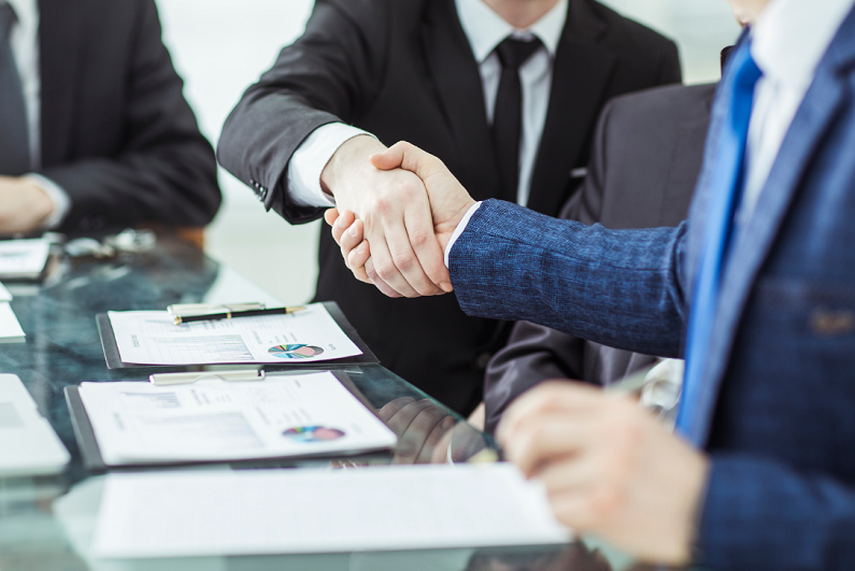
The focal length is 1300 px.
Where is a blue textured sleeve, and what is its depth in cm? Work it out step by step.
Location: (573, 277)
Edge pixels: (453, 250), (685, 305)
Apparent size = sqrt((685 - 453)^2 + (305 - 250)^2) = 238 px
True size ≈ 21.1 cm
Depth = focal length * true size / apparent size = 1300 * 21.1 / 238 = 115.3 cm
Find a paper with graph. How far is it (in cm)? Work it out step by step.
Location: (230, 420)
Edge pixels: (90, 420), (381, 420)
Apparent size = 381 - 90 = 291 px
True size ≈ 22.7 cm
Depth = focal length * true size / apparent size = 1300 * 22.7 / 291 = 101.4 cm
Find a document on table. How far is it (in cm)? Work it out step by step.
Location: (323, 512)
Edge pixels: (100, 515), (549, 509)
Apparent size = sqrt((549 - 100)^2 + (515 - 509)^2) = 449 px
True size ≈ 30.6 cm
Depth = focal length * true size / apparent size = 1300 * 30.6 / 449 = 88.6 cm
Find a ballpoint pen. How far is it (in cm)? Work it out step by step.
Location: (234, 314)
Edge pixels: (174, 319), (304, 308)
Apparent size = sqrt((304 - 174)^2 + (319 - 308)^2) = 130 px
True size ≈ 13.3 cm
Depth = focal length * true size / apparent size = 1300 * 13.3 / 130 = 133.0 cm
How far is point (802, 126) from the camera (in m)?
0.83
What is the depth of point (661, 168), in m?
1.52
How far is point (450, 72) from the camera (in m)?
1.67
